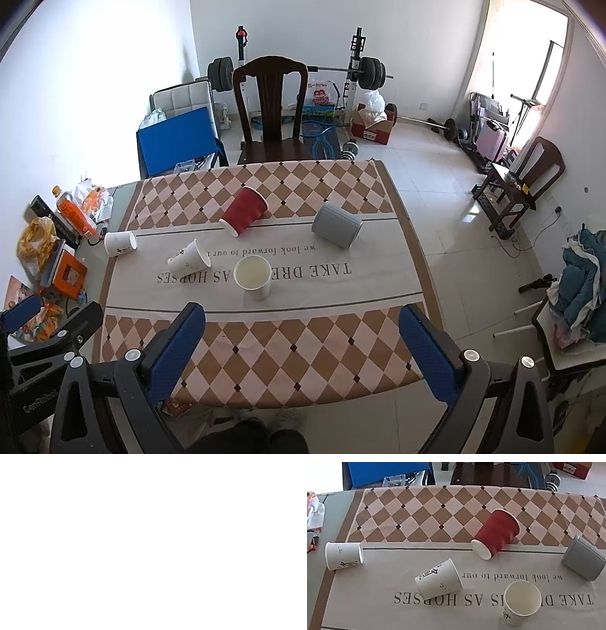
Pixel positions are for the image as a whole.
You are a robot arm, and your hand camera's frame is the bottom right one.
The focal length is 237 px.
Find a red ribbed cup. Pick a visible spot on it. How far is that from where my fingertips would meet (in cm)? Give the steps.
Where the fingertips would meet: pixel (450, 629), depth ≈ 13.1 cm
Red ribbed cup: pixel (495, 534), depth ≈ 56.1 cm
Ahead = object depth - fingertip depth = 56.1 - 13.1 = 43.0 cm
Right of the fingertips ≈ 10.9 cm
Down from the fingertips ≈ -11.5 cm
Distance = sqrt(ahead^2 + right^2 + down^2) = sqrt(43.0^2 + 10.9^2 + (-11.5)^2) = 45.8 cm
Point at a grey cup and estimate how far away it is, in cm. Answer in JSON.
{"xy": [583, 562], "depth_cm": 52.3}
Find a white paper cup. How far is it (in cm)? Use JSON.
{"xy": [520, 601], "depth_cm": 48.0}
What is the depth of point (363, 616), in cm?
51.9
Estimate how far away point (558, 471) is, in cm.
206.9
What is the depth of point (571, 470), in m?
2.021
